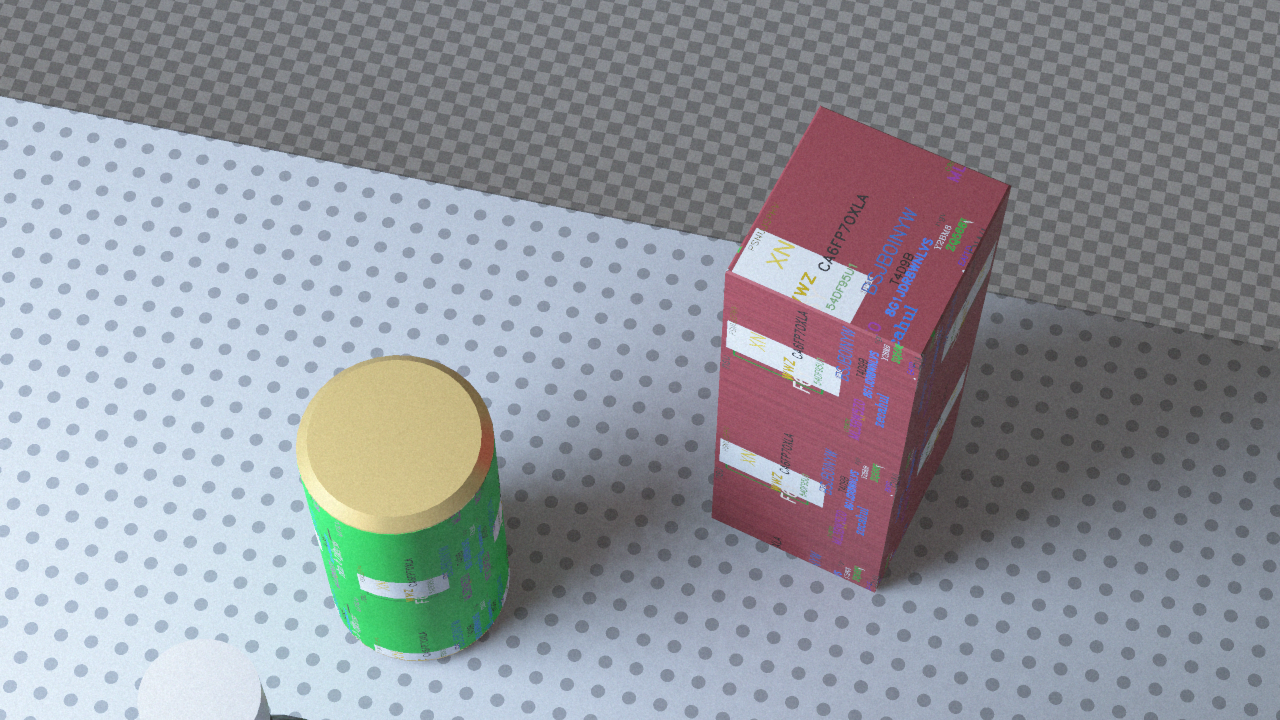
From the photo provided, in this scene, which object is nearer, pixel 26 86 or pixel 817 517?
pixel 817 517

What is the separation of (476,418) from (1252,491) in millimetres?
313

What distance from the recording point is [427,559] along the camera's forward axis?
88.1 centimetres

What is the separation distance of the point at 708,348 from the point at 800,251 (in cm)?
20.0

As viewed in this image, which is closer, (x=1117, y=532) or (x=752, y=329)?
(x=752, y=329)

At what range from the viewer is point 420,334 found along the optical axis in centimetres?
102.7

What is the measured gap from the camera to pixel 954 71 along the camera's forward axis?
1968mm

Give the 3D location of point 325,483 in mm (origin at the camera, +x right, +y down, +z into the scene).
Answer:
(-103, 41, 862)

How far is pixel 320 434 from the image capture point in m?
0.870

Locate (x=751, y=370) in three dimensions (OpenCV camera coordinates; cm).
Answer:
(3.7, 0.3, 87.2)

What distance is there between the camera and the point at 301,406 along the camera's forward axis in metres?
1.012

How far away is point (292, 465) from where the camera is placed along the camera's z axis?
39.37 inches

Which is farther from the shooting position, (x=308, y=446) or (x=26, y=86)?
(x=26, y=86)

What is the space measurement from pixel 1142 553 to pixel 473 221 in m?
0.293

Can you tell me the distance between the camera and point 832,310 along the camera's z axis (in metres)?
0.818

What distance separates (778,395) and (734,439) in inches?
1.94

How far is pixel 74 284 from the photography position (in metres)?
1.037
